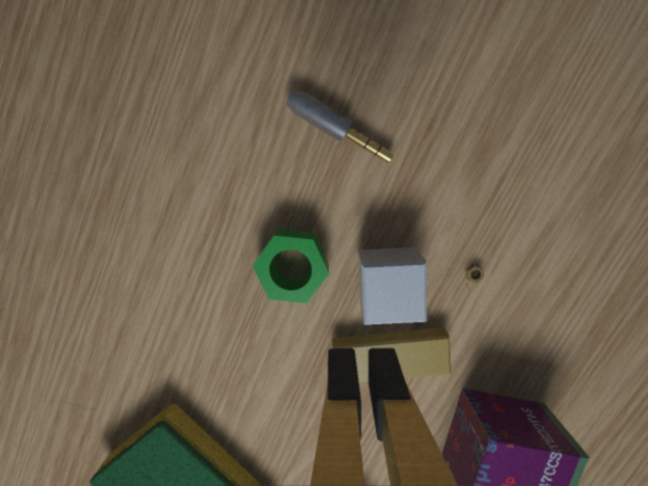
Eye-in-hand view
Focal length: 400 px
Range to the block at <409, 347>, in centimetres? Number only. 24.3
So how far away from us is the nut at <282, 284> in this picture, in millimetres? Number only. 237
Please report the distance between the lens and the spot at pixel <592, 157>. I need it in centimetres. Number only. 23.0
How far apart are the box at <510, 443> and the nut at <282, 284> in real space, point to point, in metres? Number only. 0.155
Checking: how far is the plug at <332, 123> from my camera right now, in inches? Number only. 8.5
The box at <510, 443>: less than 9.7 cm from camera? No.
